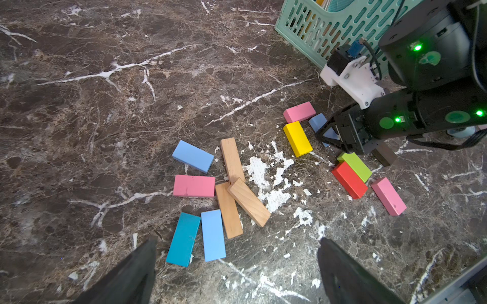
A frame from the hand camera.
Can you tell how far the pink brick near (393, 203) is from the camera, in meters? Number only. 0.311
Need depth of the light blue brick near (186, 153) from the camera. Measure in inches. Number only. 10.8
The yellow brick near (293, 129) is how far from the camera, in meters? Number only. 0.322
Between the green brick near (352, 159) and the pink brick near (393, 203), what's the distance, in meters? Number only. 0.100
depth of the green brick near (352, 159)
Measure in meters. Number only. 0.323
